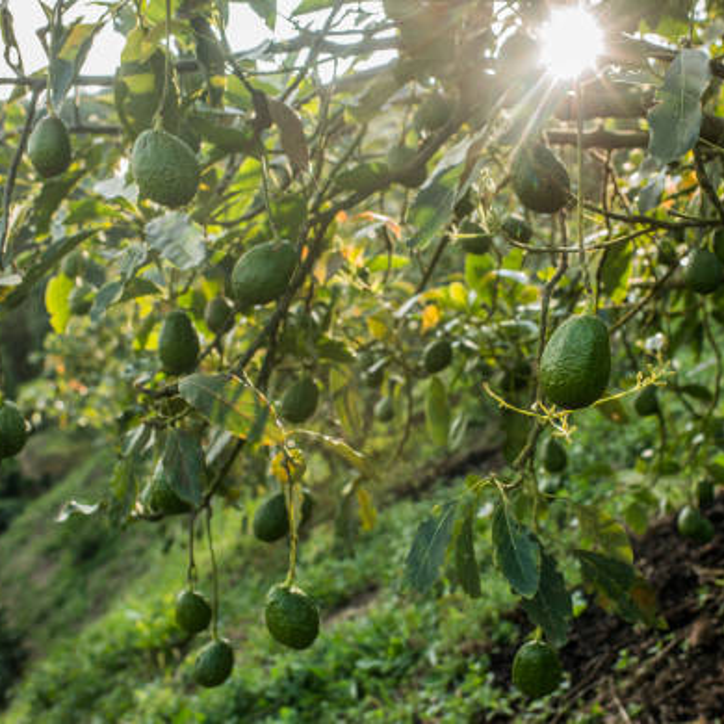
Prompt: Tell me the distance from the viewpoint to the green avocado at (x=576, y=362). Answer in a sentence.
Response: In camera coordinates, the green avocado at (x=576, y=362) has a depth of 103.4 cm.

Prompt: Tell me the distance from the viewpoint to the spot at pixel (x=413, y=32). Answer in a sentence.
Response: In camera coordinates, the spot at pixel (x=413, y=32) has a depth of 144.8 cm.

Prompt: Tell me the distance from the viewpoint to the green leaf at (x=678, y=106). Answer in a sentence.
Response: In camera coordinates, the green leaf at (x=678, y=106) has a depth of 97.5 cm.

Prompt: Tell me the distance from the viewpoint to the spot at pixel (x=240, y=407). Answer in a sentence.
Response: In camera coordinates, the spot at pixel (x=240, y=407) has a depth of 115.8 cm.

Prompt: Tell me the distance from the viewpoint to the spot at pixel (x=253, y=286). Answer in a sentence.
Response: In camera coordinates, the spot at pixel (x=253, y=286) has a depth of 131.4 cm.

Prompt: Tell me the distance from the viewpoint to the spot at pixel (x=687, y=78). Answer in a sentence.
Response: In camera coordinates, the spot at pixel (x=687, y=78) has a depth of 98.0 cm.

